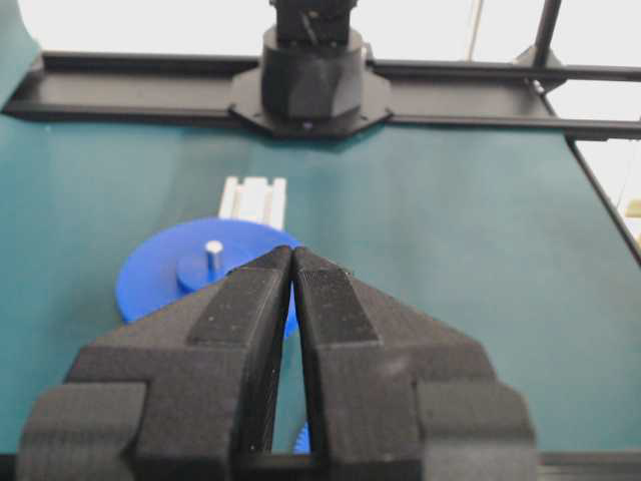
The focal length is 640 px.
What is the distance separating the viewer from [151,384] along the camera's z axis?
0.080 metres

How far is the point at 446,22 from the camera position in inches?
51.12

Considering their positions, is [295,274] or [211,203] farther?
[211,203]

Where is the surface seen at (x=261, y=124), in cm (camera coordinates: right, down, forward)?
(-5.1, -12.0, 68.6)

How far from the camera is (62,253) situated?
52.4 centimetres

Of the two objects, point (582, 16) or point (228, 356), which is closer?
point (228, 356)

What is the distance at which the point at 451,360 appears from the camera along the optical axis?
8.6 centimetres

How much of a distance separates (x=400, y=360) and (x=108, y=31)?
1.241m

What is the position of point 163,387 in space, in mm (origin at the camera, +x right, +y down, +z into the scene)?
(-18, 19, 79)

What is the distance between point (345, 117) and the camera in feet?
2.298

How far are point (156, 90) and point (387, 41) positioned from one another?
66.9 centimetres

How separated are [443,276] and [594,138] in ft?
1.107

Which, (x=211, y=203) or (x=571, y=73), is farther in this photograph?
(x=571, y=73)

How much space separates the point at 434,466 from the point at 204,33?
4.103 ft

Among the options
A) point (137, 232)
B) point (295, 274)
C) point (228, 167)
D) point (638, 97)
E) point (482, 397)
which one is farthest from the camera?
point (638, 97)

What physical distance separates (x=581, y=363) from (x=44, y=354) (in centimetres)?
35.8

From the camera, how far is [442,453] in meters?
0.072

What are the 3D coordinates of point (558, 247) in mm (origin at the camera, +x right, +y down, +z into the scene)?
(210, 9, 536)

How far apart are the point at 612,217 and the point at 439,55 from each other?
84.9 cm

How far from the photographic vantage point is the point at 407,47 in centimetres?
132.3

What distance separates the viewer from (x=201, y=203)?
0.593m

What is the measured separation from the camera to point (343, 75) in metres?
0.669

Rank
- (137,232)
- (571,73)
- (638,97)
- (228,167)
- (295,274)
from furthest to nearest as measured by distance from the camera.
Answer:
(638,97), (571,73), (228,167), (137,232), (295,274)
